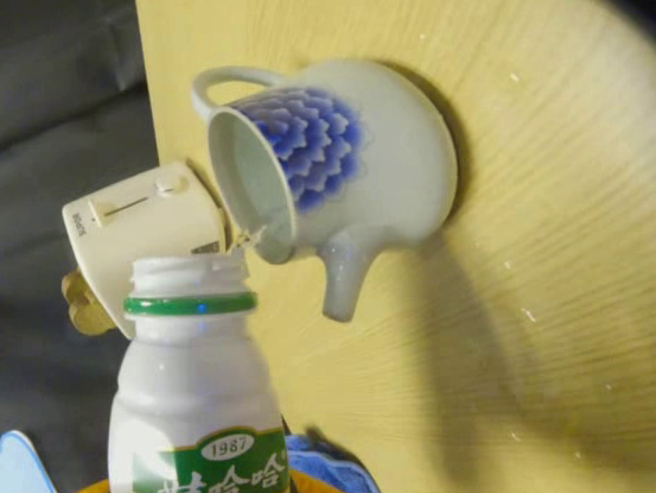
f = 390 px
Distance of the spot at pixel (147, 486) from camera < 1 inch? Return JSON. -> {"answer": false}
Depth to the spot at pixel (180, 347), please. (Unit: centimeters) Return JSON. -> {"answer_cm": 8.5}
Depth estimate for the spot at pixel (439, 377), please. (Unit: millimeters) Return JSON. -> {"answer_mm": 197}
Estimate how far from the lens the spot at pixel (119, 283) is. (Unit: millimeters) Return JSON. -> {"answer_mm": 366}
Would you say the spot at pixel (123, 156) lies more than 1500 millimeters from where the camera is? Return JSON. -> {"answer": false}
